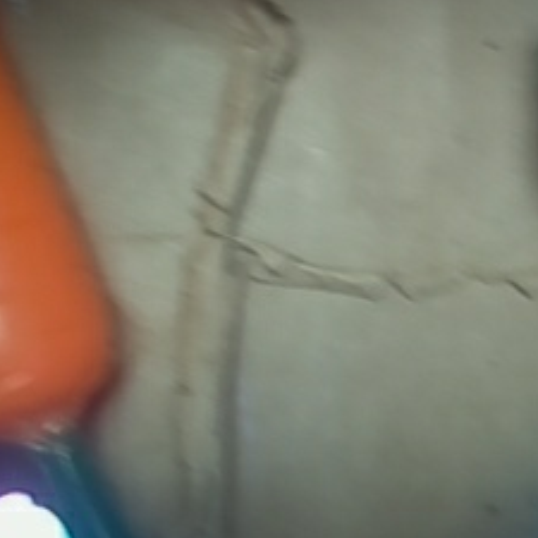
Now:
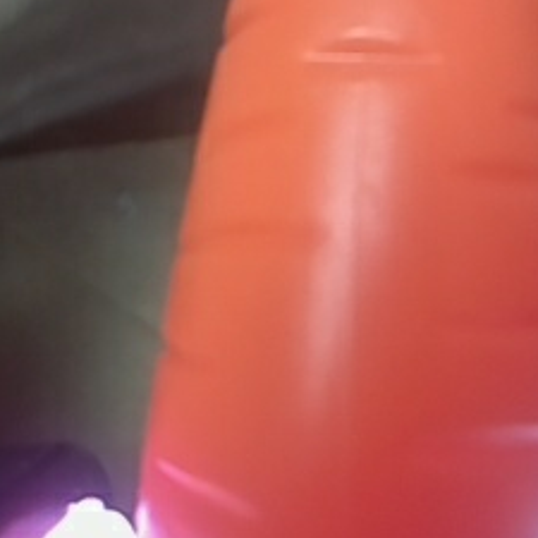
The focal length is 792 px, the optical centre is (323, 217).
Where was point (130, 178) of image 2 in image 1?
out of view
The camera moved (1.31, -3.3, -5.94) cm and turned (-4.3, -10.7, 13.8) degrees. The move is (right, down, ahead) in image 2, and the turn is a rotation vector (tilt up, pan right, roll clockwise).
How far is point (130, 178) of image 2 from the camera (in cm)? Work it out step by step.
In image 1: out of view, so can't triangulate
Depth by eye ~ 19.5 cm
